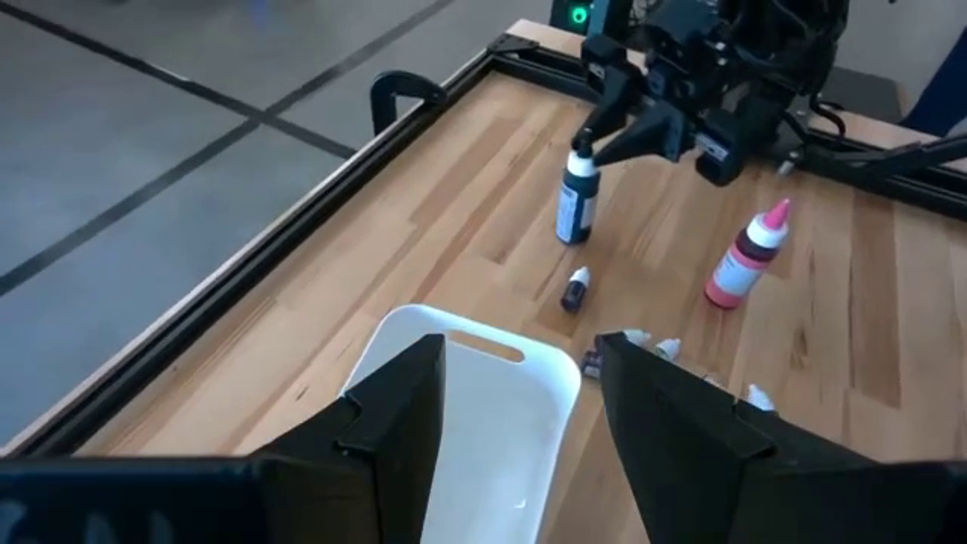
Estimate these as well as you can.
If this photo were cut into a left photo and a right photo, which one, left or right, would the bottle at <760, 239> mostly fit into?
right
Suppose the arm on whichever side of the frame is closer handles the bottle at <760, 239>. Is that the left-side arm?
no
